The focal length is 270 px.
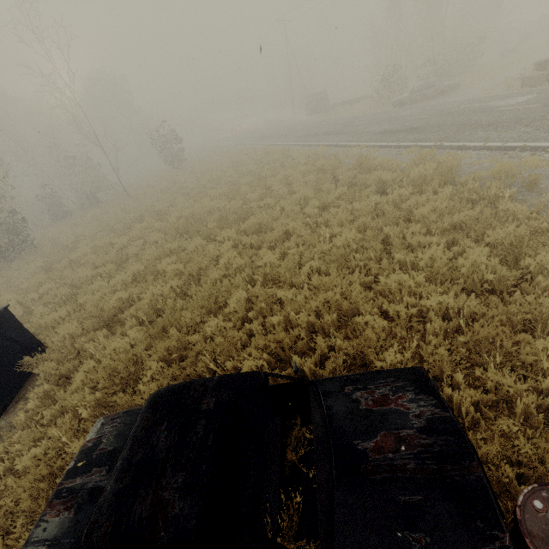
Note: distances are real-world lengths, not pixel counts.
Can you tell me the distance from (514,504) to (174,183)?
78.0 ft

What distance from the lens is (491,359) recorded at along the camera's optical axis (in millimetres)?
3061

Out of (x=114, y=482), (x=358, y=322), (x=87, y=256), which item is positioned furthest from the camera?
(x=87, y=256)

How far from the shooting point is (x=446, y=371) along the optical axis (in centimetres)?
334

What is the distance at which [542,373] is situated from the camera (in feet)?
10.2

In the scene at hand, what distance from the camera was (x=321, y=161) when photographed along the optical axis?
1262 centimetres

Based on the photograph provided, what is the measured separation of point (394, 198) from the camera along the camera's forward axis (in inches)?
288

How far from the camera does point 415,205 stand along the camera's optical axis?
6.69 meters

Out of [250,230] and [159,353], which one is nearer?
[159,353]

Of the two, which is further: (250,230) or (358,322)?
(250,230)

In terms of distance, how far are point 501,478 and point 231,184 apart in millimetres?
15558

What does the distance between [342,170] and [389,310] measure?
802cm

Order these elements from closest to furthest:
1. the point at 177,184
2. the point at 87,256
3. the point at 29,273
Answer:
the point at 87,256 → the point at 29,273 → the point at 177,184

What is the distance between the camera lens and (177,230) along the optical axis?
11055 millimetres

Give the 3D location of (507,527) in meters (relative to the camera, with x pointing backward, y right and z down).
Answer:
(-2.13, 1.81, 1.96)

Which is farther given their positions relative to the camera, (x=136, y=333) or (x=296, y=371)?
(x=136, y=333)

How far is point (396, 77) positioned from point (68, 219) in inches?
1174

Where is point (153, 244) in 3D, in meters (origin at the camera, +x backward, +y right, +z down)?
(-10.72, -4.71, -1.16)

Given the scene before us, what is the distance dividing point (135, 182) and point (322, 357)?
34196 millimetres

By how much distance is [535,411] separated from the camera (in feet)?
9.00

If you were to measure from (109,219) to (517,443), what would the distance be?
20.9 metres

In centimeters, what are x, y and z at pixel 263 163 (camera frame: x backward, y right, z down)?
(-1767, -69, -715)
